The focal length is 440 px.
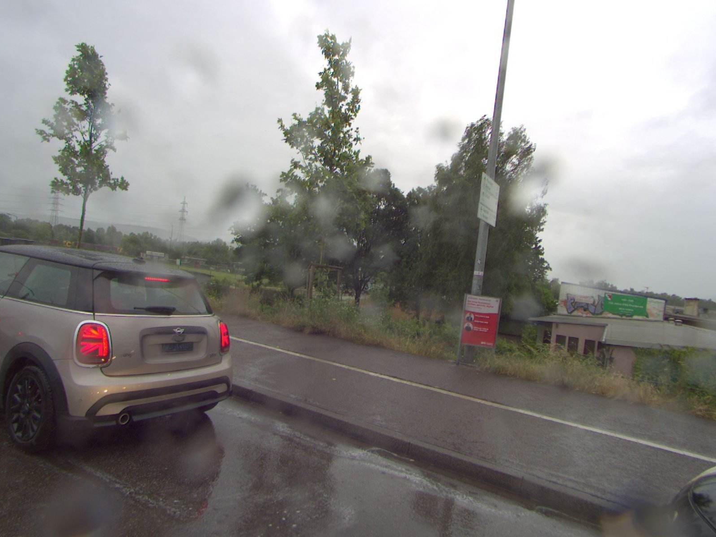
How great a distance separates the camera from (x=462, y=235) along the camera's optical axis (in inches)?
1326

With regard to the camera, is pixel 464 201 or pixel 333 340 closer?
pixel 333 340

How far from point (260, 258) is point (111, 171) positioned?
24.5 meters

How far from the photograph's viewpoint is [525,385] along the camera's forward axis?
6991 millimetres

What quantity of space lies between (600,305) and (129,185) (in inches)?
1960

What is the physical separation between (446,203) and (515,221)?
5.56 meters

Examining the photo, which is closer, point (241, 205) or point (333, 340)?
point (333, 340)

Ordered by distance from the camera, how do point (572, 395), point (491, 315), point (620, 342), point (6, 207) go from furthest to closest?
point (6, 207), point (620, 342), point (491, 315), point (572, 395)

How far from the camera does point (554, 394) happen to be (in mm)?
6757

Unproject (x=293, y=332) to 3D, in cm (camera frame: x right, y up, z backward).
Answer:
(-136, -131, -929)

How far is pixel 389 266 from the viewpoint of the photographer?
4713 centimetres

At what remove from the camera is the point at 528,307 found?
51974 millimetres

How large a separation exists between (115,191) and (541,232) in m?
46.7

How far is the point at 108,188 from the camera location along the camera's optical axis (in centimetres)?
1695

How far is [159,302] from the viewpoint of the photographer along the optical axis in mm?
3817

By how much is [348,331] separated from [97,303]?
6393 millimetres

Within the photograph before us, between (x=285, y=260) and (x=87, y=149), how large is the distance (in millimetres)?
24884

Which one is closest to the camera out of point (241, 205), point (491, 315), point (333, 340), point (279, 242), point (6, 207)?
point (491, 315)

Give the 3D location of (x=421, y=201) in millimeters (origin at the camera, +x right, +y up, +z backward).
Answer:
(4830, 4931, -33946)

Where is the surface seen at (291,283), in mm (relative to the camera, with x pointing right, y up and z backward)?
(-7176, -1501, -47418)

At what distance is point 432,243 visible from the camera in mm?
32696

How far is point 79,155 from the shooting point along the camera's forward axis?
1718 cm

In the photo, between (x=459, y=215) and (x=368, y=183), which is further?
(x=459, y=215)
